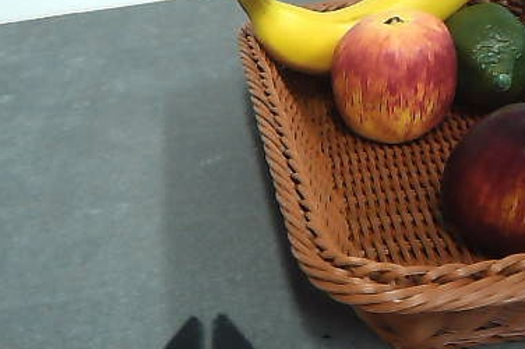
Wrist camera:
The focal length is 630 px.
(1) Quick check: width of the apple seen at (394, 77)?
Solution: 6.9 cm
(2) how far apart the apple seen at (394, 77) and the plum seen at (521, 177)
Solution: 10.4 cm
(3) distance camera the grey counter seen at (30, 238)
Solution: 36.2 cm
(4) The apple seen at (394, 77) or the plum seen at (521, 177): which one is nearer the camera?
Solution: The plum
